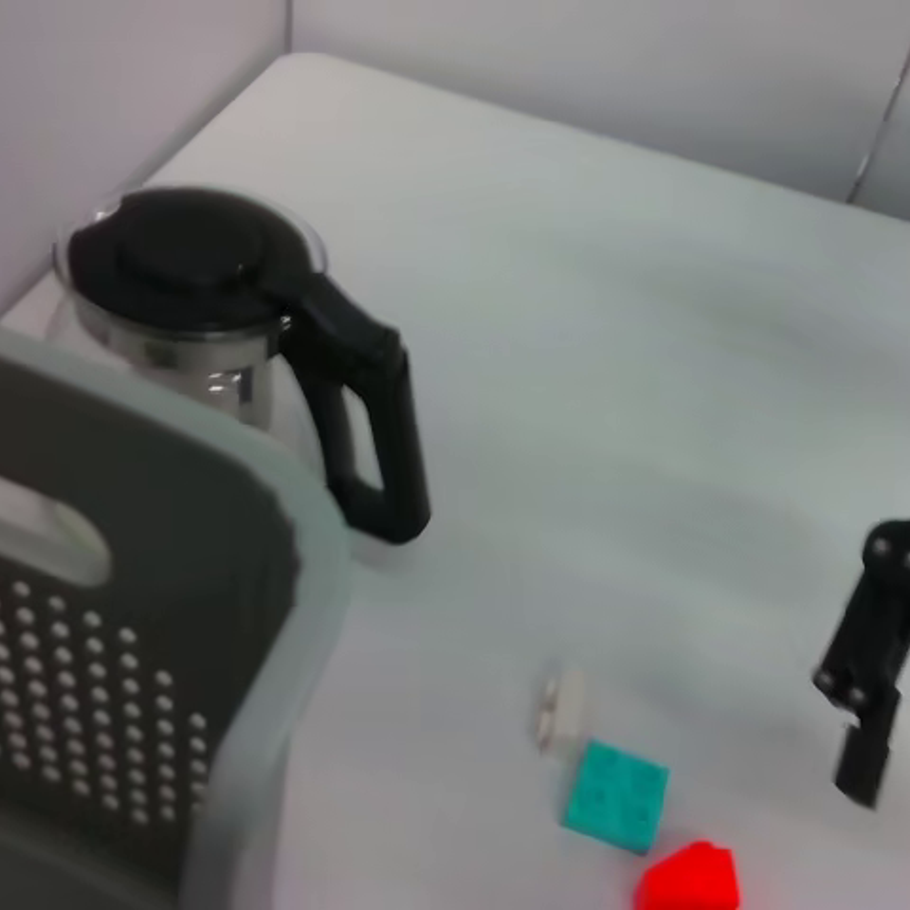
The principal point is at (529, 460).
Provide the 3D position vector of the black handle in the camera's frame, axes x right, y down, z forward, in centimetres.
(-6.6, -3.9, 39.0)
